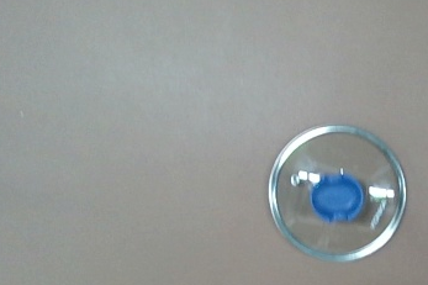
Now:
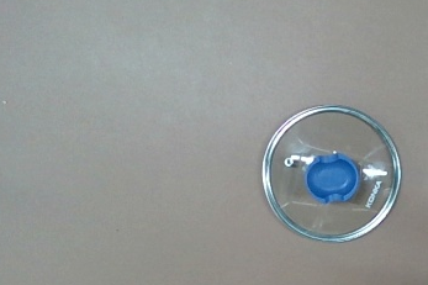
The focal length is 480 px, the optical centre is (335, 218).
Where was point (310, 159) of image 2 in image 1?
[316, 178]
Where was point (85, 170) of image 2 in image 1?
[95, 182]
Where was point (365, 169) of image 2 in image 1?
[371, 189]
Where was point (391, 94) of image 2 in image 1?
[399, 116]
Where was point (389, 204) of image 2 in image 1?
[393, 224]
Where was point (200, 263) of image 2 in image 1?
[204, 277]
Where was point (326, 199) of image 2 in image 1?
[331, 218]
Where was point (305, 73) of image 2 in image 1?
[314, 93]
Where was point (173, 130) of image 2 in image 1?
[182, 145]
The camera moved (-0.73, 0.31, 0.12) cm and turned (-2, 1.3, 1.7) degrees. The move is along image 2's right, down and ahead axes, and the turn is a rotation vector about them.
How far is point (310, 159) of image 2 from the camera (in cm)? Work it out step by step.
Same point in image 1: (316, 178)
Lens distortion: small
Without the rotation = (316, 178) rotated by (2, -1.3, -1.7) degrees = (304, 162)
Parallax in x = 304 - 310 = -6 px, too small to triangulate
Estimated depth ≈ 60.1 cm
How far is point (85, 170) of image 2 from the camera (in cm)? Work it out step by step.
Same point in image 1: (95, 182)
Lens distortion: small
Without the rotation = (95, 182) rotated by (2, -1.3, -1.7) degrees = (79, 172)
Parallax in x = 79 - 85 = -6 px, too small to triangulate
Estimated depth ≈ 60.2 cm
